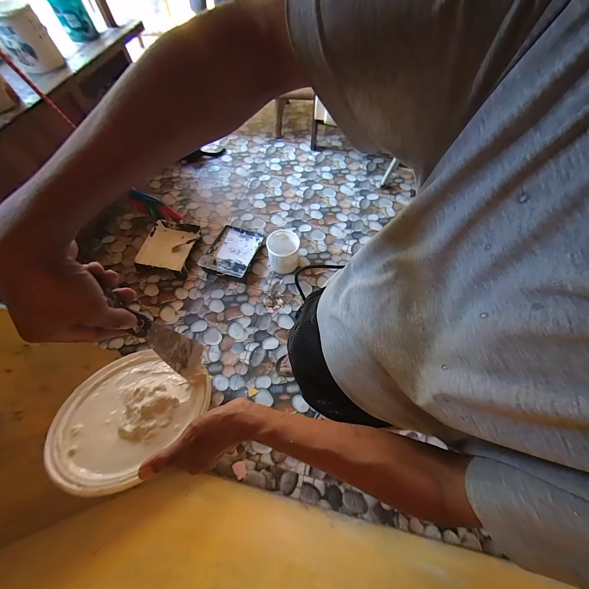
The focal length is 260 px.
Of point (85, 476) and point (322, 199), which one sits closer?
point (85, 476)

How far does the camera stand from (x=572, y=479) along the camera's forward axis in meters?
0.163

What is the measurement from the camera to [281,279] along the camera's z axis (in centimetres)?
155.6

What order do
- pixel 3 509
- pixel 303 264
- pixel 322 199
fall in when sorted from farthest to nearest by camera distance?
1. pixel 322 199
2. pixel 303 264
3. pixel 3 509

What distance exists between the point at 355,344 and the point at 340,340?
0.99 inches

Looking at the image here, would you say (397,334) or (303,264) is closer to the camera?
(397,334)

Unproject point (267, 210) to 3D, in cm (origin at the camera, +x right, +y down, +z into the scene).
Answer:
(-18.9, -58.6, 179.7)

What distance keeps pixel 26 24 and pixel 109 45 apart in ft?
1.305

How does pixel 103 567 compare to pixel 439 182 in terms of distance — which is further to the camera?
pixel 103 567

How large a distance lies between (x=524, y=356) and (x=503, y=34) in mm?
199

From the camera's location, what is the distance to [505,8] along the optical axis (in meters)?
0.147

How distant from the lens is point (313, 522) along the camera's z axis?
823 millimetres

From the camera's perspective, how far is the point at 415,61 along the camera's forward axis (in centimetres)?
17.9

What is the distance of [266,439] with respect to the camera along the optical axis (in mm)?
283

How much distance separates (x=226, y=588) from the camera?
450mm

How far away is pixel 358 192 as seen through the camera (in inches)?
74.18

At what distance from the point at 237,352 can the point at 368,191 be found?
145.9 cm

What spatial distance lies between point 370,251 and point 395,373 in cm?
14.0

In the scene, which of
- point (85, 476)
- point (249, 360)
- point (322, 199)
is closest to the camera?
point (85, 476)

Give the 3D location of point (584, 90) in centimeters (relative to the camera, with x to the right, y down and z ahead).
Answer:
(15.3, -10.8, 13.5)

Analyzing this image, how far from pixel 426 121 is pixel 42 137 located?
1663 millimetres

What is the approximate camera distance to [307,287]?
1530 mm

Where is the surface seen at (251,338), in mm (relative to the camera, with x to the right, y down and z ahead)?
(-234, 237, 1387)
